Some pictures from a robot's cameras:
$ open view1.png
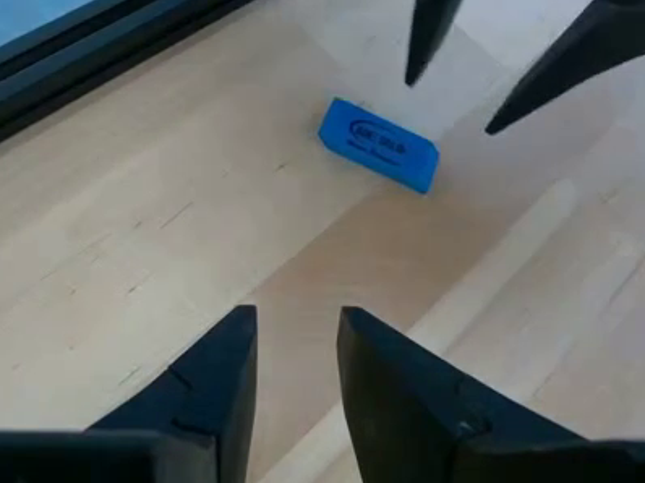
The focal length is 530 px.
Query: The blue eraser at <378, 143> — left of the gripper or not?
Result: no
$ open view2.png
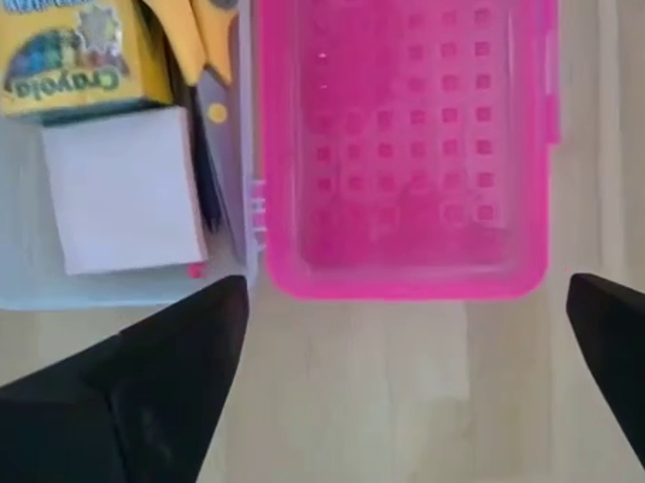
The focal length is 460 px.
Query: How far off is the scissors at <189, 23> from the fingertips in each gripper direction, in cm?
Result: left 9.1 centimeters, then up 7.0 centimeters, then forward 13.9 centimeters
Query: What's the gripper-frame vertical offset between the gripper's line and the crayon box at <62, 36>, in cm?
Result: up 6.5 centimeters
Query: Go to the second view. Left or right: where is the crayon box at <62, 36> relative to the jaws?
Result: left
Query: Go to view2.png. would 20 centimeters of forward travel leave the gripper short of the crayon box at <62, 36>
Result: no
